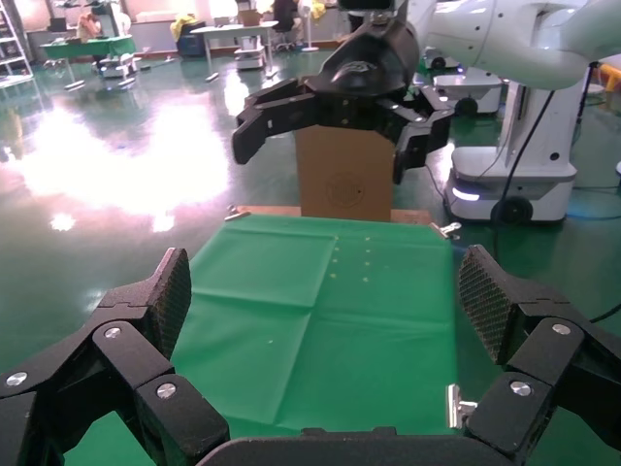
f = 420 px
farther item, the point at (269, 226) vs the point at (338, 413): point at (269, 226)
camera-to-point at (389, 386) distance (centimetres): 68.4
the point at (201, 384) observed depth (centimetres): 67.7
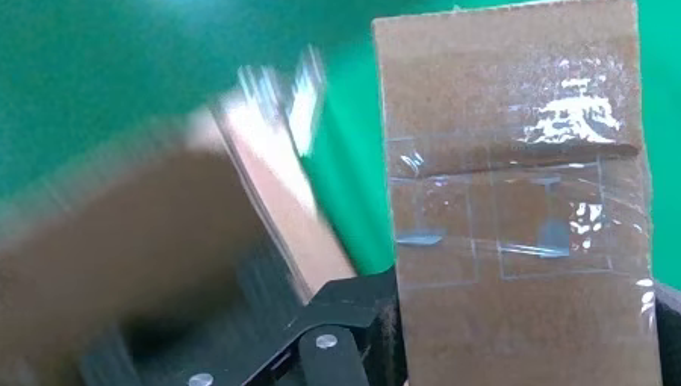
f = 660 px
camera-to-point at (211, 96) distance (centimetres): 54.6
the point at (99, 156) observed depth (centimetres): 55.1
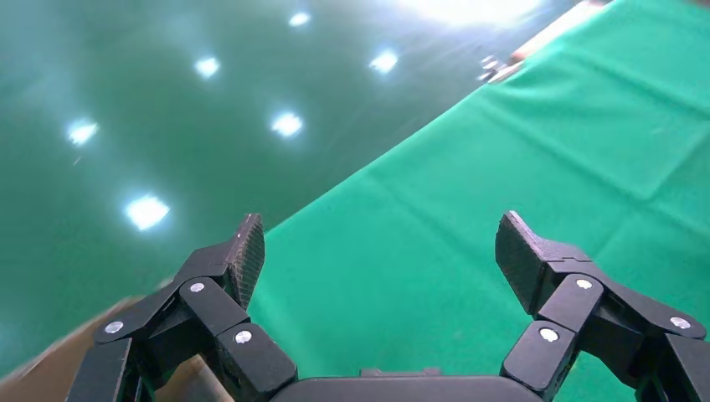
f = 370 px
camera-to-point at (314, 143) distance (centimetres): 59.0
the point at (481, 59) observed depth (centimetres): 71.5
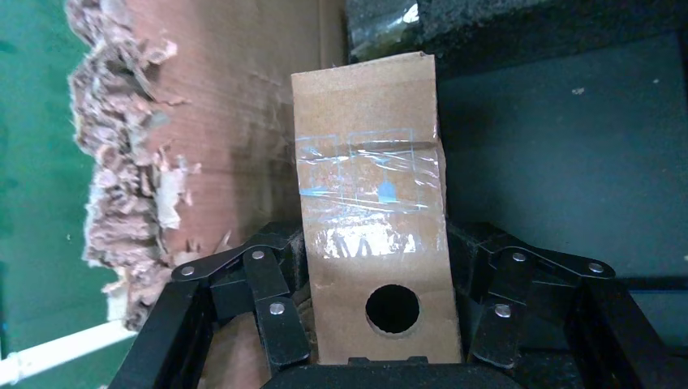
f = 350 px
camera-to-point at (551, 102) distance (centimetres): 22.6
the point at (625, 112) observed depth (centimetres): 21.2
